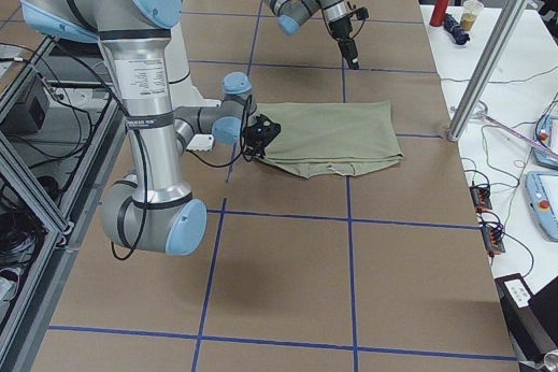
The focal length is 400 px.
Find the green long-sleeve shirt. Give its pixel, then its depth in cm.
(313, 139), 143.0 cm
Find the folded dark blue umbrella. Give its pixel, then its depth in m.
(459, 36), 1.973 m
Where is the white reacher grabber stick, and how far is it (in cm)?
(480, 114), 167.4 cm
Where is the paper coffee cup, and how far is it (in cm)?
(471, 8), 200.7 cm
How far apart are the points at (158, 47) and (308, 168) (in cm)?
76.3
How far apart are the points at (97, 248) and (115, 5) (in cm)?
74.9
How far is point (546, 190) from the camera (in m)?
1.406
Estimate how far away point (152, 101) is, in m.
0.683
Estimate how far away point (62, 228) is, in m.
2.119
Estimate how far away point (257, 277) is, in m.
1.118
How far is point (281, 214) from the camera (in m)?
1.252
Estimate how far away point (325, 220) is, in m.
1.233
